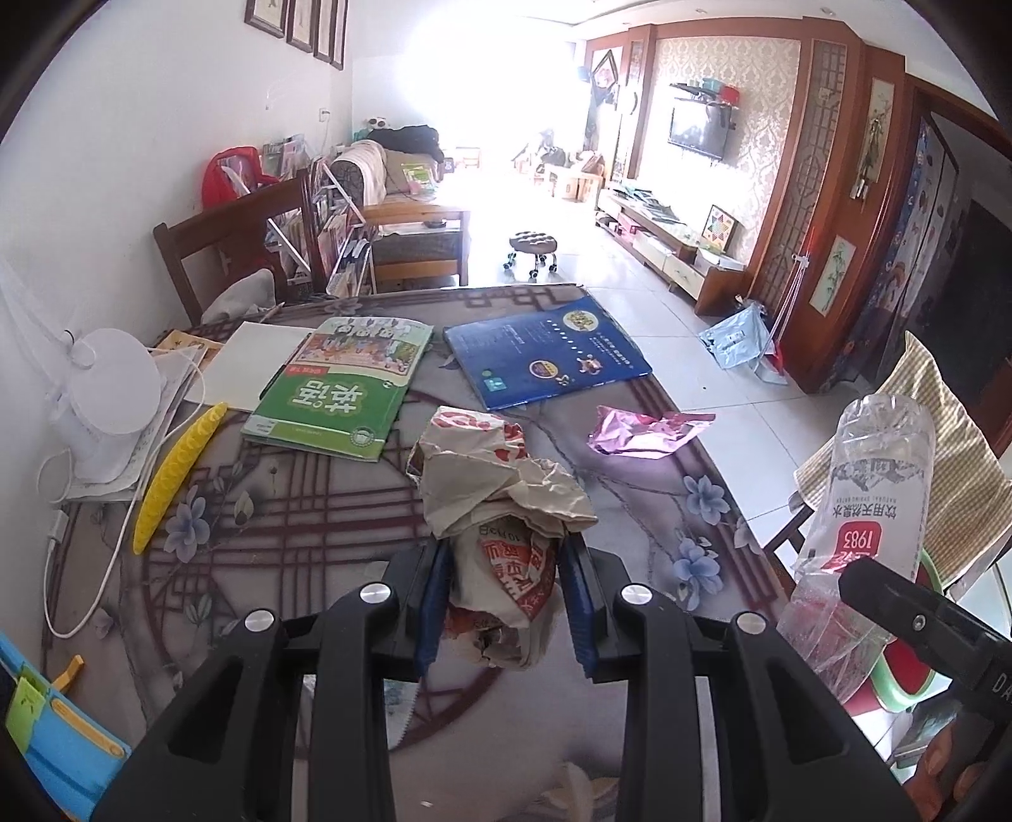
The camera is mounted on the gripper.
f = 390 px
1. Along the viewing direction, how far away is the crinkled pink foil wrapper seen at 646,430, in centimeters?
~39.9 centimeters.
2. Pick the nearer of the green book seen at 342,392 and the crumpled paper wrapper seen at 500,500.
The crumpled paper wrapper.
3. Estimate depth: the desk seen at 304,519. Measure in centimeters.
~33.4 centimeters.
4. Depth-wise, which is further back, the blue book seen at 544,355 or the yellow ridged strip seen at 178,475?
The blue book.
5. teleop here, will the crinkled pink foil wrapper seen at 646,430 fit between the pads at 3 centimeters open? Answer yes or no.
No.
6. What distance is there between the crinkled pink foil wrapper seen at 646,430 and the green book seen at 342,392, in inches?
~13.9 inches.
